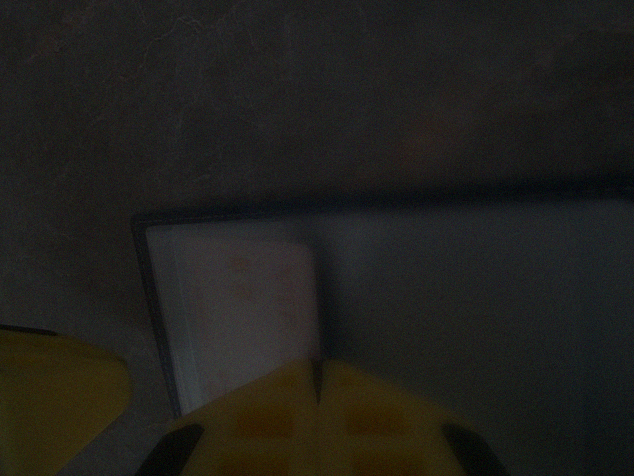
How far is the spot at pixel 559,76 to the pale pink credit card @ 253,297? 8.9 centimeters
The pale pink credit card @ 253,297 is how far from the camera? 11.2 centimeters
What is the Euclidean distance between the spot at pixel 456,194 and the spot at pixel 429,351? 3.7 centimeters
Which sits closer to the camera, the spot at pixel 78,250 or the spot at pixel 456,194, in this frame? the spot at pixel 456,194
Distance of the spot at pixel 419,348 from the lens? 9.2 centimeters
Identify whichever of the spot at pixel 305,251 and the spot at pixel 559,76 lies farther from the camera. the spot at pixel 305,251
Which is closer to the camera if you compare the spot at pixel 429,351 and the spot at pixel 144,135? the spot at pixel 429,351
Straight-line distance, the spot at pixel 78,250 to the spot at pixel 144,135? 8.3 centimeters
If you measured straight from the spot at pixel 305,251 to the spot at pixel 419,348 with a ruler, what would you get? 3.6 centimeters
